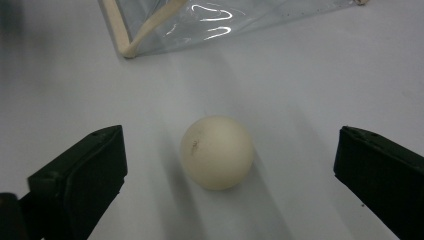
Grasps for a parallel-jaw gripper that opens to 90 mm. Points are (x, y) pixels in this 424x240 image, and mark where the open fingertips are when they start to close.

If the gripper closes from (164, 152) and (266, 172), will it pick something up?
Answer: Yes

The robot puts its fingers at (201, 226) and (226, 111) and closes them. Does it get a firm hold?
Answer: Yes

